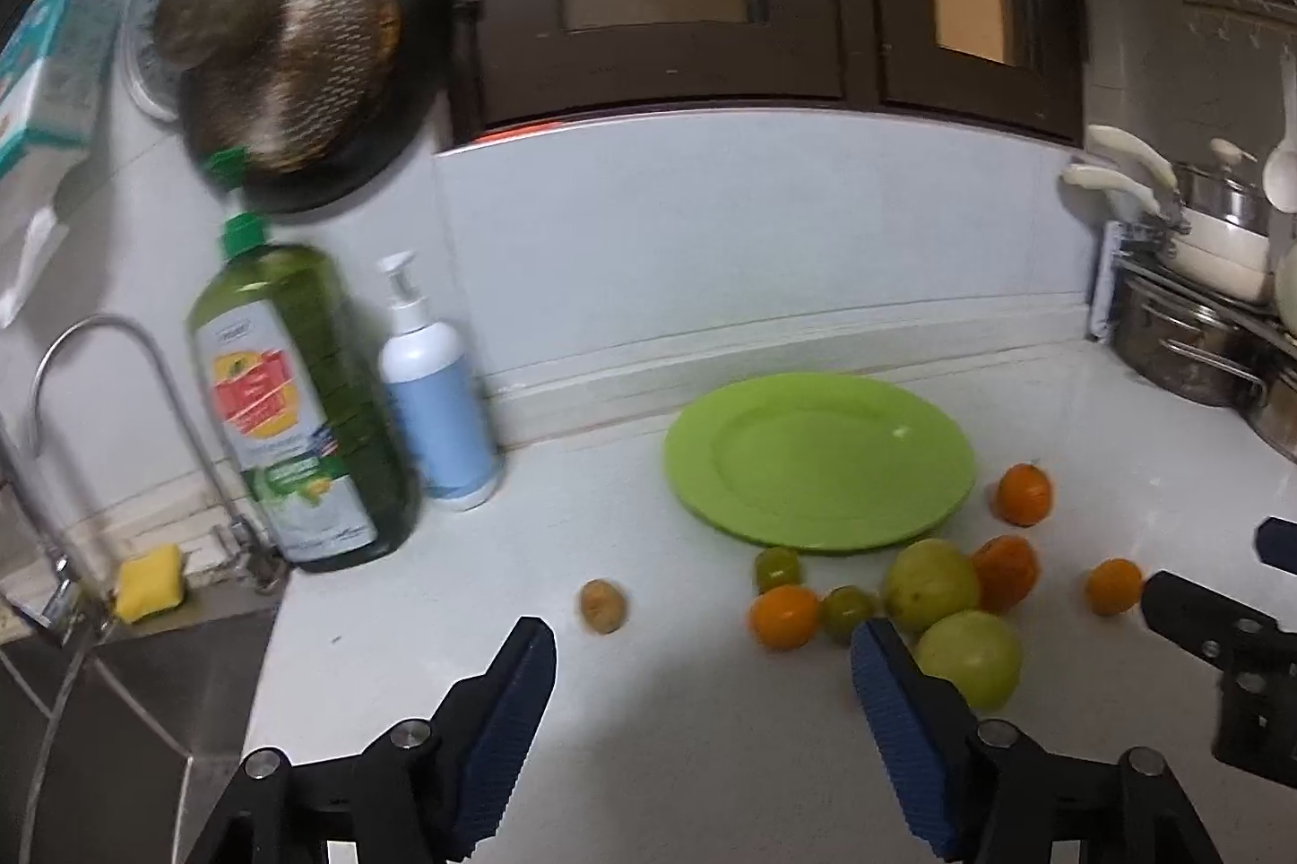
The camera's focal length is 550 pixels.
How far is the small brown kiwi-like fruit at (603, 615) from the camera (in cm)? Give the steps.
Physical span ≈ 2.9 cm
Endpoints: (603, 579), (603, 635)
Apparent span = 635 − 579 = 56 px
Depth = focal length × physical span ÷ apparent span = 550 × 2.9 ÷ 56 = 28.5 cm
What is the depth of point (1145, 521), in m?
0.312
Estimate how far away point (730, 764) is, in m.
0.220
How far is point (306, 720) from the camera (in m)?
0.231
